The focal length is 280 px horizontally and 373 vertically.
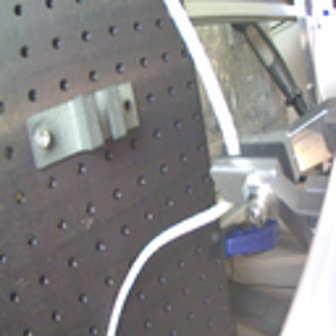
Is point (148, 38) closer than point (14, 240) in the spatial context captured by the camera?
No

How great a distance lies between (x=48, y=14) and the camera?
186mm

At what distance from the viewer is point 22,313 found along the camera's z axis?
18.0 cm

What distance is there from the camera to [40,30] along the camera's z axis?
183 millimetres

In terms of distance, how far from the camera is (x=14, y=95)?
17.5cm

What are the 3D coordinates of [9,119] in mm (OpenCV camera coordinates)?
(-109, -26, 173)

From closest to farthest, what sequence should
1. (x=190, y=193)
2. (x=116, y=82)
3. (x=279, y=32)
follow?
(x=116, y=82), (x=190, y=193), (x=279, y=32)

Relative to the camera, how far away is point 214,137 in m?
0.586

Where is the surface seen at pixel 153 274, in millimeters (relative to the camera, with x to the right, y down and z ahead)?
(-12, 72, 250)

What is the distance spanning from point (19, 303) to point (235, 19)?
0.341m

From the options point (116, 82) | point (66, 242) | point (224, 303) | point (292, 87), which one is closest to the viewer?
point (66, 242)

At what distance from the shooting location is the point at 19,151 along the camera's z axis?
179 mm

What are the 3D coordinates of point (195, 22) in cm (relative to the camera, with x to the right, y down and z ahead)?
(3.5, -13.3, 31.7)

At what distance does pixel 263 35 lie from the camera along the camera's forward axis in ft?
1.575

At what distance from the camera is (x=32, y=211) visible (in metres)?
0.185

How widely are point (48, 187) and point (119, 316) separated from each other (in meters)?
0.104

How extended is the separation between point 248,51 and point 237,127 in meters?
0.126

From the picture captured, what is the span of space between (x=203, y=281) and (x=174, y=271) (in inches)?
1.70

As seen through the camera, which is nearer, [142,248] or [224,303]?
[142,248]

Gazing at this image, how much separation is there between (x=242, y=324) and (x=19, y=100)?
60.1 centimetres

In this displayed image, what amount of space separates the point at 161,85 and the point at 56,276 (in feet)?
0.499

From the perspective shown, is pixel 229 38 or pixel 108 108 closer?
pixel 108 108

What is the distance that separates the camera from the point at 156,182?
24.9cm
